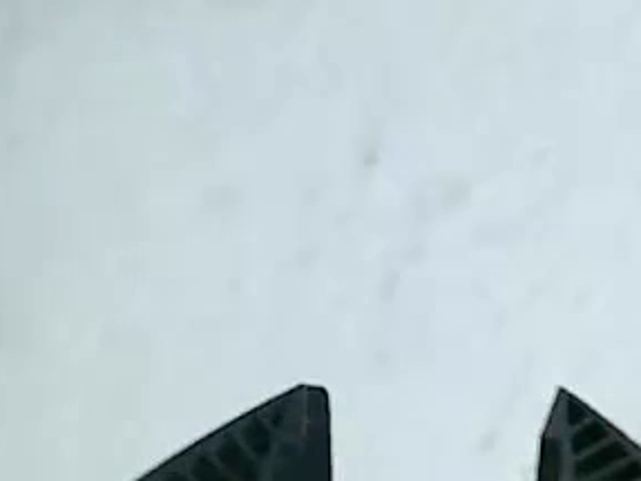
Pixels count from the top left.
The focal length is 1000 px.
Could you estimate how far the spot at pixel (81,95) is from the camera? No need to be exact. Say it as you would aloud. Two hundred forty-one millimetres.
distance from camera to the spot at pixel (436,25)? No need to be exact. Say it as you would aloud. Two hundred forty-five millimetres.
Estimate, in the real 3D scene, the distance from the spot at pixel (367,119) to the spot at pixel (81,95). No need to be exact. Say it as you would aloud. Sixty-seven millimetres.
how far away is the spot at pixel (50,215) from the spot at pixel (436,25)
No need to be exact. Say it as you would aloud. One hundred three millimetres.
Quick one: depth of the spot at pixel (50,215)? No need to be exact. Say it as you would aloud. Two hundred forty-three millimetres.
